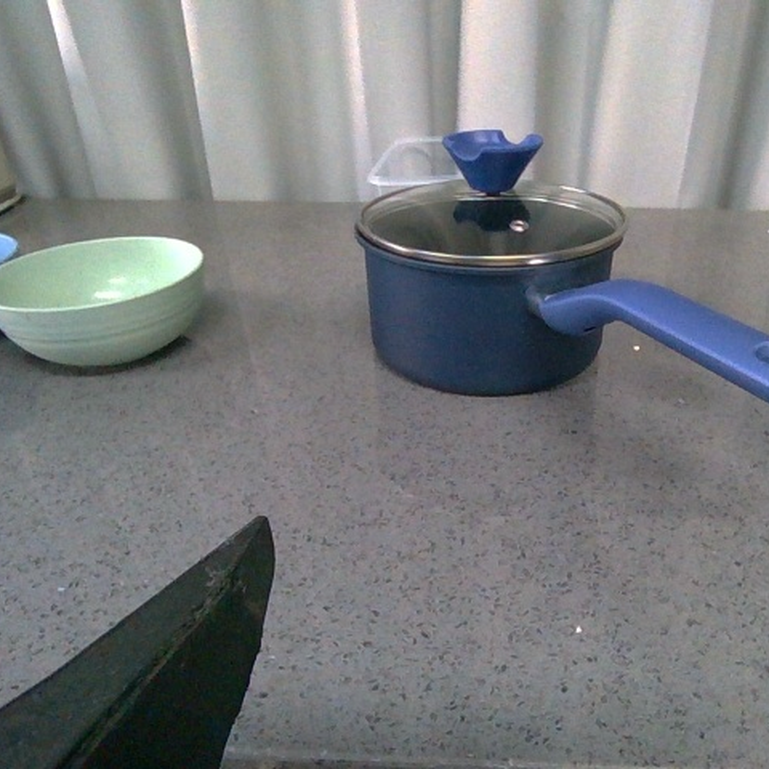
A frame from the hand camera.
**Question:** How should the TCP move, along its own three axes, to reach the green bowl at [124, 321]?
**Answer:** Left 21.9 cm, then down 8.6 cm, then forward 27.9 cm

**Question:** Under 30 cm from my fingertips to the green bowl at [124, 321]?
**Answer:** No

